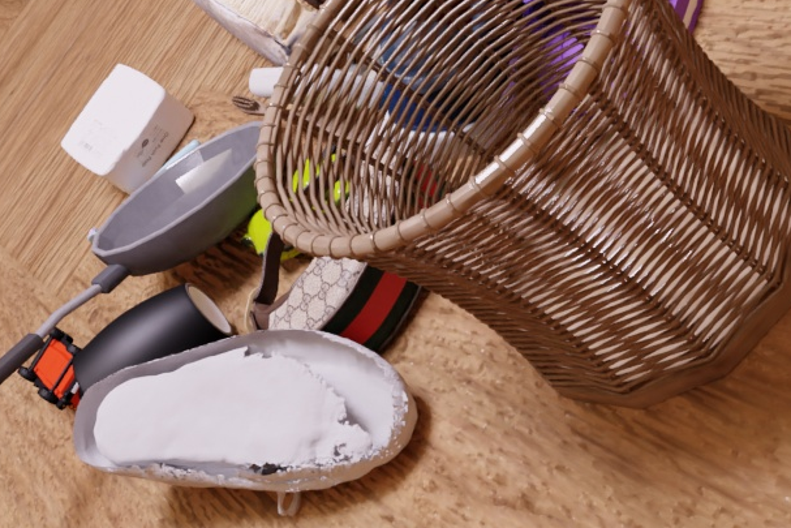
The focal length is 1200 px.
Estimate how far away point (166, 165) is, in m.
1.135
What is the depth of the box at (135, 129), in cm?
121.5
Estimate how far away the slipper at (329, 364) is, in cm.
75.7
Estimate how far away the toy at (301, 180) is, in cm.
90.4
